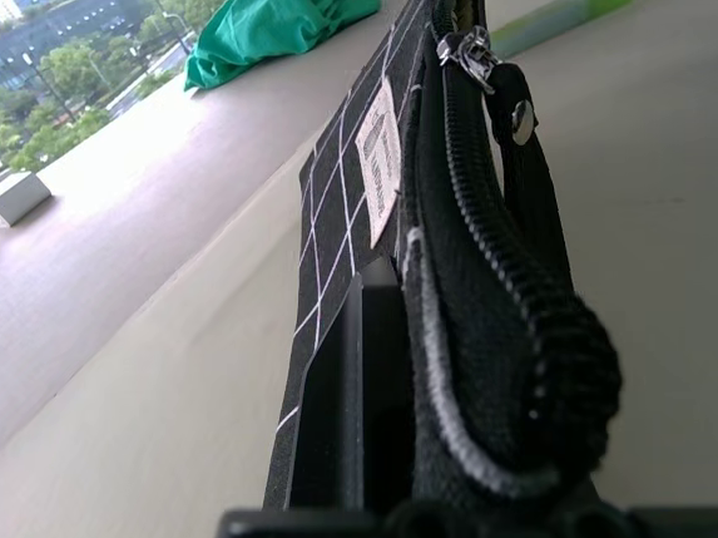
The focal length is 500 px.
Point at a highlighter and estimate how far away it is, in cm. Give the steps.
Pixel: (567, 14)
Edges: (557, 0), (572, 29)
Size in pixels = sqrt((572 - 557)^2 + (29 - 0)^2) = 33 px
True size: about 1.9 cm
Distance = focal length * true size / size in pixels = 500 * 1.9 / 33 = 28.8 cm
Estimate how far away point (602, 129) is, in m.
0.200
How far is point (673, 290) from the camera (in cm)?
13.4
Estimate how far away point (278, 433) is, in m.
0.138
